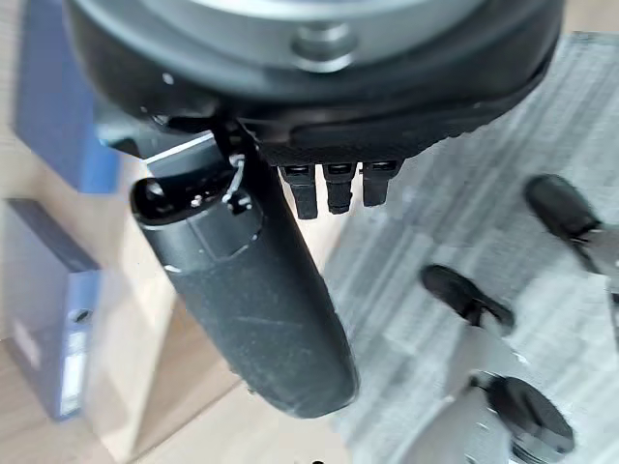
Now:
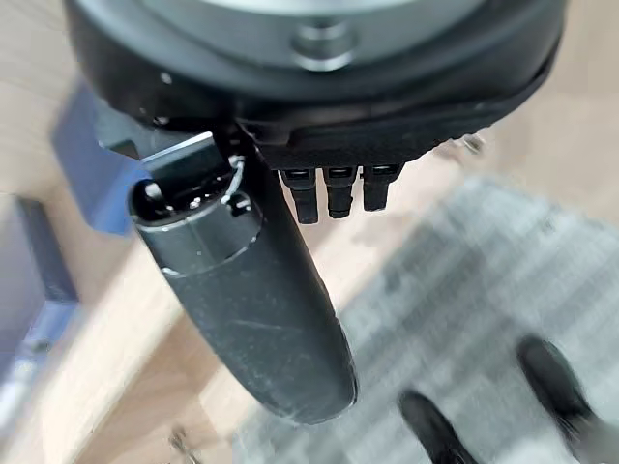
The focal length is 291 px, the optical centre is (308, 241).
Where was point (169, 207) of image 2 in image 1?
on the gripper
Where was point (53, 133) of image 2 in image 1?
[14, 122]
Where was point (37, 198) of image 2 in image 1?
[27, 196]
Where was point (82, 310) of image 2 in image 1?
[106, 274]
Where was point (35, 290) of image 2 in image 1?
[57, 270]
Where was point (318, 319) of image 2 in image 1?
on the gripper
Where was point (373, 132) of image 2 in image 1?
on the gripper
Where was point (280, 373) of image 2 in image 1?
on the gripper
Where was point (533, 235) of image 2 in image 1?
hidden
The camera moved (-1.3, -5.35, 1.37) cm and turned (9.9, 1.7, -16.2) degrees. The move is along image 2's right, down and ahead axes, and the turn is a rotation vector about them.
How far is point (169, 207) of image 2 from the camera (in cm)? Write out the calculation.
In image 1: it moves with the camera, so can't triangulate
Depth ≈ 6.3 cm
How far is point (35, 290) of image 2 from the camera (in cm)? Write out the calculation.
In image 1: (57, 270)
Lens distortion: small
Without the rotation = (57, 270) rotated by (-9.9, -1.7, 16.2) degrees = (33, 246)
Shift in y = 246 - 290 = -44 px
Pixels from centre = 246 - 241 = 5 px
Depth = (focal length · move down - pixels from centre · move ahead) / shift = (291 · (-5.35) - 5 · 1.37) / (-44) = (-1556.85 - 6.85) / (-44) = -1563.7 / (-44) = 35.5 cm
